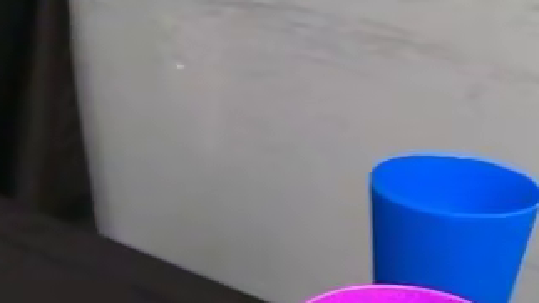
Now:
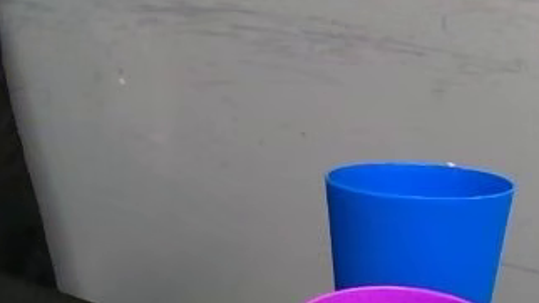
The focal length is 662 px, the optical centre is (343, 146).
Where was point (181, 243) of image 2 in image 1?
[220, 222]
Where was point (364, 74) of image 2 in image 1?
[408, 75]
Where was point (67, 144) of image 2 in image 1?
[122, 122]
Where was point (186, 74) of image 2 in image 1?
[242, 64]
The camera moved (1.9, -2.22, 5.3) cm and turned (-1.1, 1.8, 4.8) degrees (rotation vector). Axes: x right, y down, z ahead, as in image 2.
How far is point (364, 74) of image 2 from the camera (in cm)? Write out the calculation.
Match in image 1: (408, 75)
Lens distortion: small
With the camera's turn undone = (408, 75) rotated by (1.1, -1.8, -4.8) degrees = (381, 58)
Disparity in x = 381 - 364 = 17 px
Pixels from centre = 381 - 343 = 38 px
Depth = (focal length * move right - pixels from centre * move ahead) / disparity = (662 * 1.9 - 38 * 5.3) / 17 = (1257.8 - 201.4) / 17 = 1056.4 / 17 = 62.1 cm
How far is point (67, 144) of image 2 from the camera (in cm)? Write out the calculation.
Match in image 1: (122, 122)
Lens distortion: small
With the camera's turn undone = (122, 122) rotated by (1.1, -1.8, -4.8) degrees = (97, 129)
Disparity in x = 97 - 67 = 30 px
Pixels from centre = 97 - 343 = -246 px
Depth = (focal length * move right - pixels from centre * move ahead) / disparity = (662 * 1.9 - (-246) * 5.3) / 30 = (1257.8 - (-1303.8)) / 30 = 2561.6 / 30 = 85.4 cm
